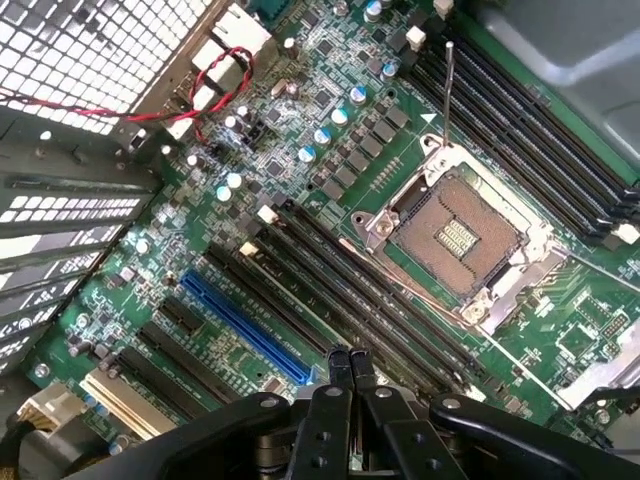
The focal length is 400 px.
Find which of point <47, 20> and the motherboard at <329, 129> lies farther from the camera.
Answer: The motherboard at <329, 129>.
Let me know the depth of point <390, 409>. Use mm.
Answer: Roughly 99 millimeters.
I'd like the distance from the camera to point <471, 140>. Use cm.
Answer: Roughly 21.2 centimeters.
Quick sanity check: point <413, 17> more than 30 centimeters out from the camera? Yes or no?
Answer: No.
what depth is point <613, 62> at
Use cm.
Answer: Roughly 16.7 centimeters.
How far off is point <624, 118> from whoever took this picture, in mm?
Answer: Roughly 189 millimeters.
